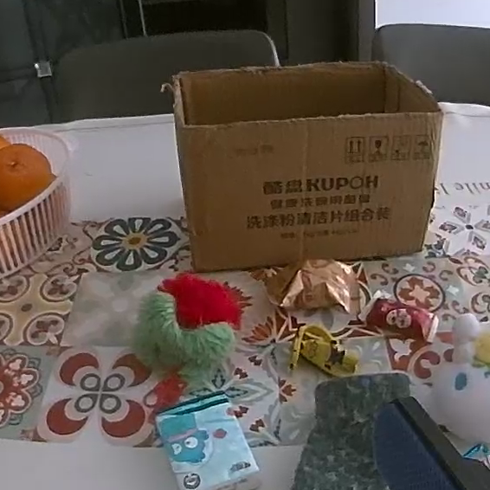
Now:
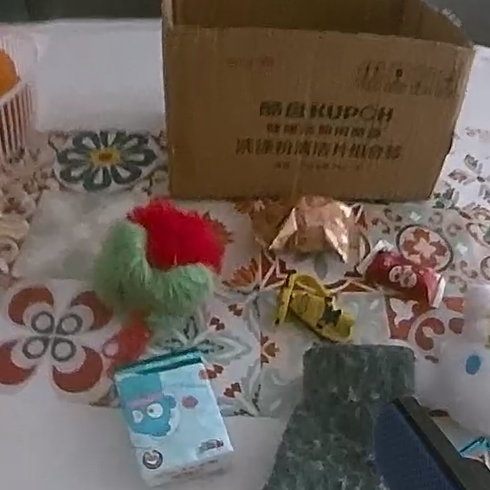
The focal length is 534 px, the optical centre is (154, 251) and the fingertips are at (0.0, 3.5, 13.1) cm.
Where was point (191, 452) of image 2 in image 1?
[224, 472]
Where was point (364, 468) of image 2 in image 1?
[372, 476]
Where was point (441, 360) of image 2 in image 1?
[435, 383]
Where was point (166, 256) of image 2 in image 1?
[193, 317]
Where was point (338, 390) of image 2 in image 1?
[345, 414]
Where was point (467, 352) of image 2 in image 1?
[455, 372]
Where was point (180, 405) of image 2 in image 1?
[212, 436]
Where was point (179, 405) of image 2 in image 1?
[211, 437]
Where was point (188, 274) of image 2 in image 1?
[212, 330]
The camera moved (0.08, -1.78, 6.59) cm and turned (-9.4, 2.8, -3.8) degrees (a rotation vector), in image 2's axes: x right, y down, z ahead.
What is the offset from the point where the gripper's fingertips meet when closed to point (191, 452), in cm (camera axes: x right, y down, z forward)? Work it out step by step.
In image 1: (224, 472)
Lens distortion: too large to triangulate
Depth ≈ 26.9 cm
Right of the camera ≈ 2.0 cm
Down from the camera ≈ 10.7 cm
Offset = (right, down, depth) - fingertips = (2.0, 10.7, 26.9) - (0.0, 3.5, 13.1) = (2.0, 7.2, 13.8) cm
Between the fingers? no
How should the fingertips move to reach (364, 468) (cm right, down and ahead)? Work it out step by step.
In image 1: (372, 476)
Lens distortion: too large to triangulate
Depth ≈ 25.4 cm
Right of the camera ≈ 11.3 cm
Down from the camera ≈ 11.7 cm
Offset = (right, down, depth) - fingertips = (11.3, 11.7, 25.4) - (0.0, 3.5, 13.1) = (11.3, 8.2, 12.3) cm
Between the fingers? no
